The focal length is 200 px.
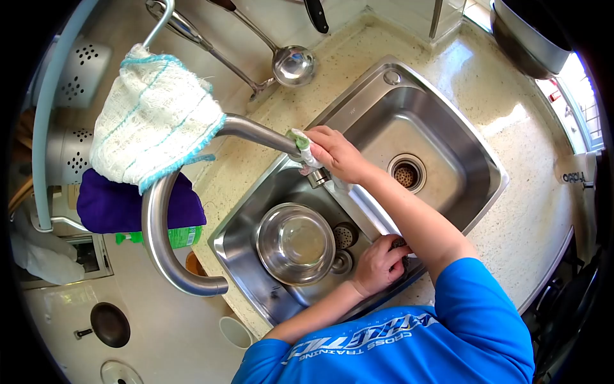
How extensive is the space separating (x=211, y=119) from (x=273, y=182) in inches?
17.25

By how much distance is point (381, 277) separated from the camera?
30.8cm

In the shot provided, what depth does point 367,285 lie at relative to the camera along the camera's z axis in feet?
1.04

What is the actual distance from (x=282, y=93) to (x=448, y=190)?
48.1cm

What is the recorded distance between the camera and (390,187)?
28.4 centimetres

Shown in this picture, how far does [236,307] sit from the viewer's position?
1.577 feet

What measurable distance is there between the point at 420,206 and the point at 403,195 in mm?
32

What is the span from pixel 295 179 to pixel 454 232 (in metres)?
0.42

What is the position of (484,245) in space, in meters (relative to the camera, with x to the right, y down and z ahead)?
(0.365, 0.098, 0.280)

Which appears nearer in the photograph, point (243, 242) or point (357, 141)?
point (357, 141)

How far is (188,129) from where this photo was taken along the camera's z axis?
0.11m

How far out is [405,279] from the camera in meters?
0.33

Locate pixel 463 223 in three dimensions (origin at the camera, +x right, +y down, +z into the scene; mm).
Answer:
(374, 59, 367)

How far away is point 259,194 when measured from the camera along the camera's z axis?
568 mm

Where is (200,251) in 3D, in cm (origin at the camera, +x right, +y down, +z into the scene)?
(-33.2, 16.1, 51.9)

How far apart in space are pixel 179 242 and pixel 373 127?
0.60 metres

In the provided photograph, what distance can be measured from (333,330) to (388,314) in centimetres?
8.6

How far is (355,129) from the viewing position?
0.48 meters

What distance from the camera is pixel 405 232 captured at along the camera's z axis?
0.28 m
